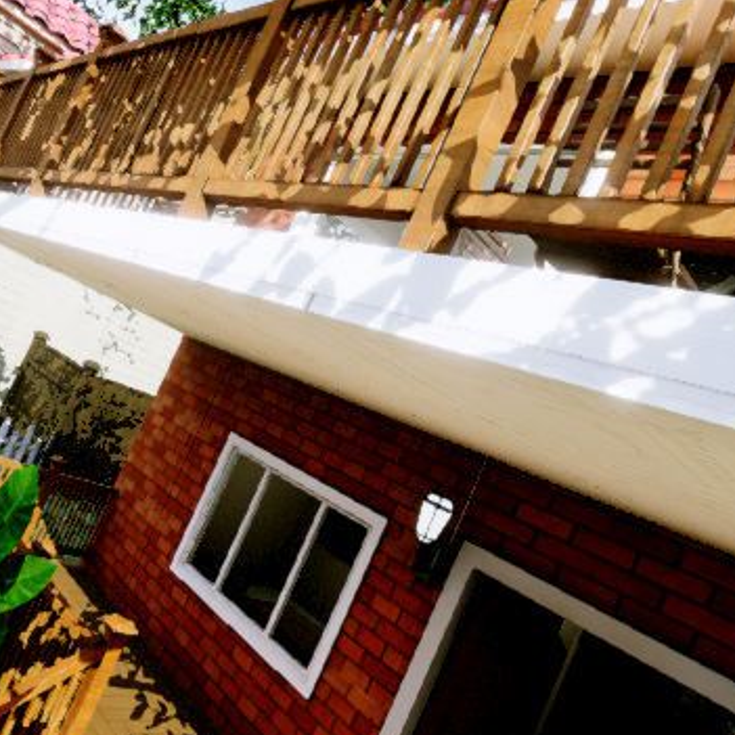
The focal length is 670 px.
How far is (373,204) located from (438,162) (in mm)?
203

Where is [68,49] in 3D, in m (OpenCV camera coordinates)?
(-6.27, -6.67, 13.16)

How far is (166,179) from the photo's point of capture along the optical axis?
2.58 meters

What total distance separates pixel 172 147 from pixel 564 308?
2.02 metres

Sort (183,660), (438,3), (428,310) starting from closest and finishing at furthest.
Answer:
(428,310) → (438,3) → (183,660)

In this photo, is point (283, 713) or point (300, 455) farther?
point (300, 455)

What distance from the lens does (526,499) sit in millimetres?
4436

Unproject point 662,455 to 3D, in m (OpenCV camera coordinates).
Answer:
(0.64, 0.19, 1.61)

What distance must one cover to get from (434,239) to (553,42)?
13.5 feet

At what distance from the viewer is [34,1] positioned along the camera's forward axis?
12.8 m

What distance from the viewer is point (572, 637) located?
268 inches

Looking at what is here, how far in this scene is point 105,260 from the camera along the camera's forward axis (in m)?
2.77

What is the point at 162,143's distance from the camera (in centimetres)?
278

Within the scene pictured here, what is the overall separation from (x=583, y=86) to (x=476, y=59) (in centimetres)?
35

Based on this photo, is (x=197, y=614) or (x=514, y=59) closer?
(x=514, y=59)

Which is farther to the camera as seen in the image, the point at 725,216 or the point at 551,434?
the point at 551,434

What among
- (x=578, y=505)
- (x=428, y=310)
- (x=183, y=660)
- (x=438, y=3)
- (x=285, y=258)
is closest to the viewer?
(x=428, y=310)

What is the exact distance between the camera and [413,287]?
1543 mm

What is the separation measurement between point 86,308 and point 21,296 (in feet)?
4.92

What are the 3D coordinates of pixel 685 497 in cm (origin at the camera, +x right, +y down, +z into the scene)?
(93, 39, 219)

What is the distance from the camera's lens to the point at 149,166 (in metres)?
2.76

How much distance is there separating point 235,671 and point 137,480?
8.14ft

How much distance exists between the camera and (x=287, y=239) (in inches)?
73.8
